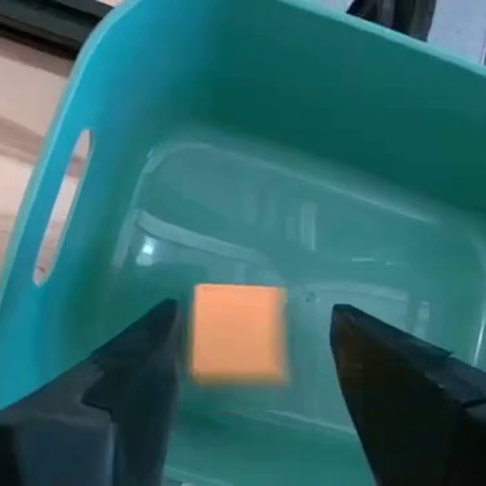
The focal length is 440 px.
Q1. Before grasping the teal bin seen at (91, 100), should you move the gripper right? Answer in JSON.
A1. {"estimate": false}

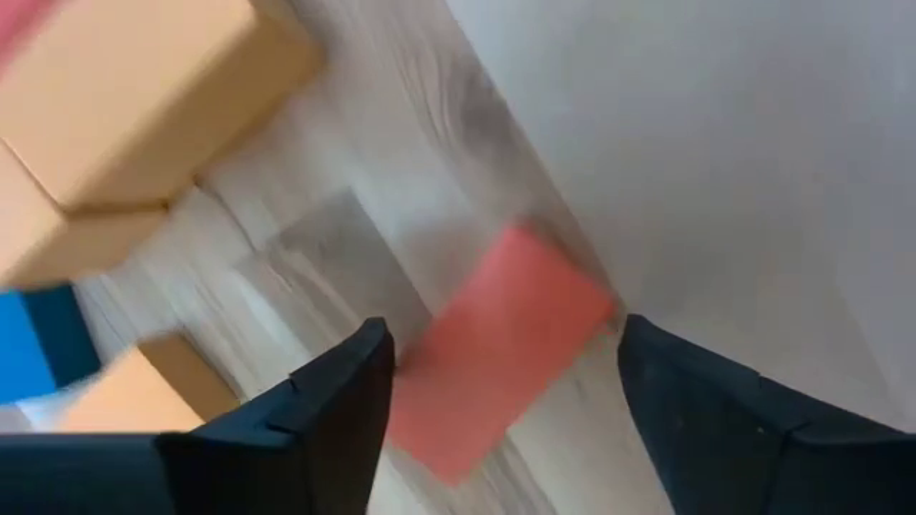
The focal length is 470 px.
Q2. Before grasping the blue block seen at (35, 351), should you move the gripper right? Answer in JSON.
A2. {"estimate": false}

